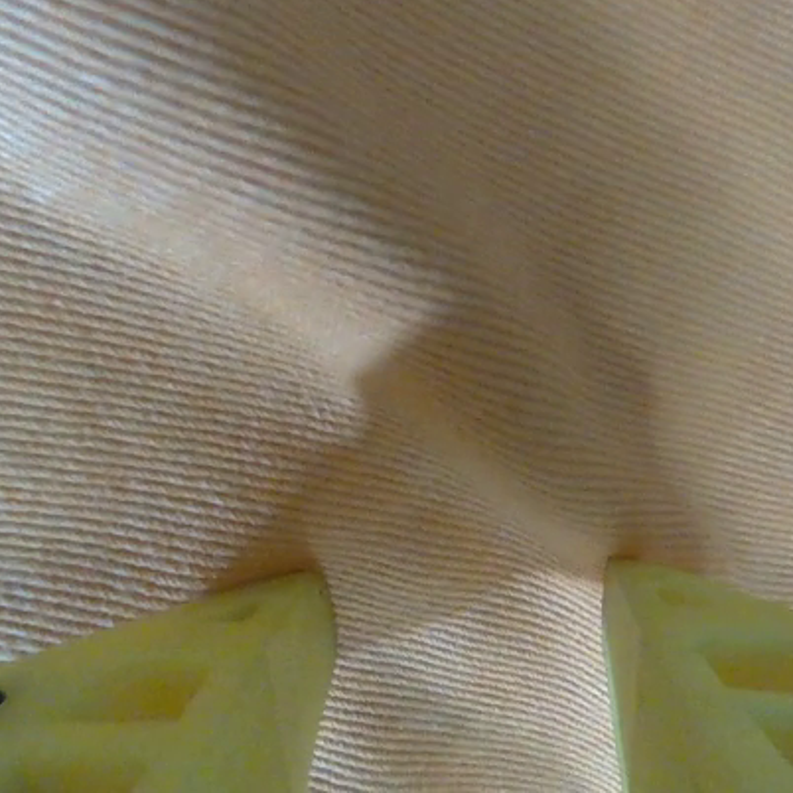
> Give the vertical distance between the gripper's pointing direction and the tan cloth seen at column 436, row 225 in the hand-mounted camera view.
up by 0.044 m
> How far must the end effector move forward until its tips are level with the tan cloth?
around 0.013 m
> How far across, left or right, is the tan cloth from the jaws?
left by 0.002 m
